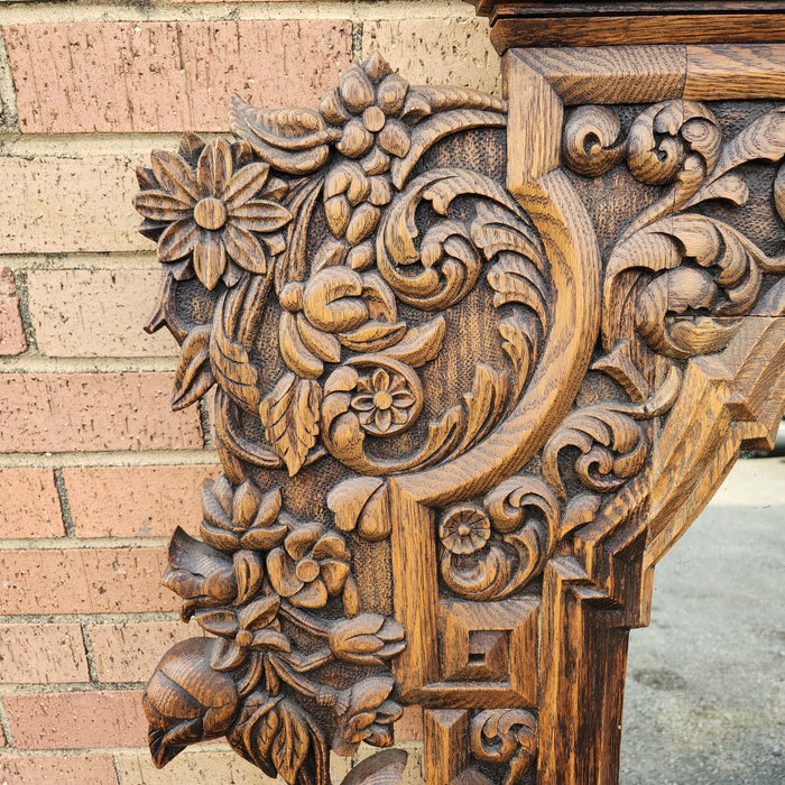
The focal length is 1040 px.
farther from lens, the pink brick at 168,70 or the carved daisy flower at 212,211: the pink brick
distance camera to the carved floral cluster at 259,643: 57 centimeters
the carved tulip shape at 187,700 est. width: 5 centimeters
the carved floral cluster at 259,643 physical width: 17 centimeters
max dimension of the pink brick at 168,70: 21 centimeters
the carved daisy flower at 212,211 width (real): 8 centimeters
